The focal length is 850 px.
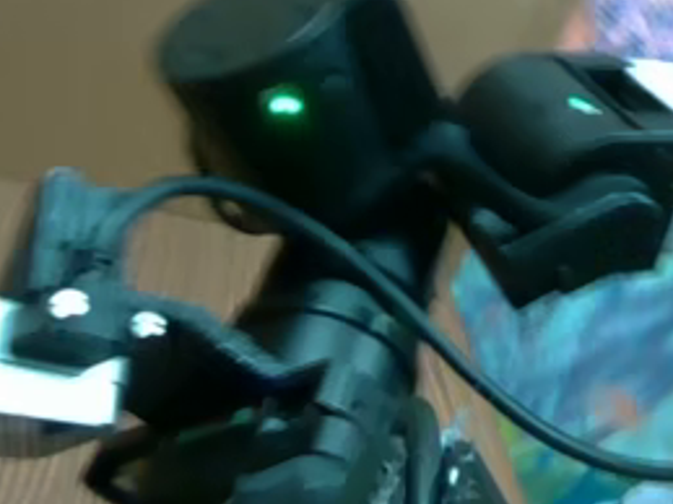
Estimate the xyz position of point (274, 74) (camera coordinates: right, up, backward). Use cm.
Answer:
(-1.6, 4.8, -22.5)

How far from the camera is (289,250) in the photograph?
263 millimetres

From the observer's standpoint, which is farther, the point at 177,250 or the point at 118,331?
the point at 177,250

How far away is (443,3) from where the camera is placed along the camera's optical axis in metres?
0.859

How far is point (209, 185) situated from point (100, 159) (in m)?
0.737

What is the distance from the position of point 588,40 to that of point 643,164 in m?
0.703

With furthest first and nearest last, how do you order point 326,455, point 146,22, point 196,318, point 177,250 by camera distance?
point 177,250
point 146,22
point 196,318
point 326,455

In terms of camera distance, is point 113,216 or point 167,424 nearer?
point 113,216

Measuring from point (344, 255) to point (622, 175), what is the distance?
0.091m

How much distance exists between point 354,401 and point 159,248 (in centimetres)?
73.6

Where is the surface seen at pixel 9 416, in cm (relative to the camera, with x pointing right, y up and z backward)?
(-6.6, -3.3, -18.5)

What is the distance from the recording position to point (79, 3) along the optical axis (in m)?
0.838

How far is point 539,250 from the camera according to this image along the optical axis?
25.3cm

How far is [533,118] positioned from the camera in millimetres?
262

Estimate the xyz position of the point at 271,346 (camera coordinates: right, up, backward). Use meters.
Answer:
(-0.017, -0.026, -0.239)

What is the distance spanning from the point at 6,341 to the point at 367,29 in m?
0.121

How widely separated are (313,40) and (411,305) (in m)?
0.084

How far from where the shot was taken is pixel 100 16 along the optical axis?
84.6 centimetres

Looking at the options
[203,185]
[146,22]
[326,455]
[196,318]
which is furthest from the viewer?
[146,22]

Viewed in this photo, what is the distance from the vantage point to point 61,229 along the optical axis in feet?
0.645

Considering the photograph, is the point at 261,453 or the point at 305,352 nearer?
the point at 261,453

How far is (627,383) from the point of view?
1214mm

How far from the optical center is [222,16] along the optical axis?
24.5cm
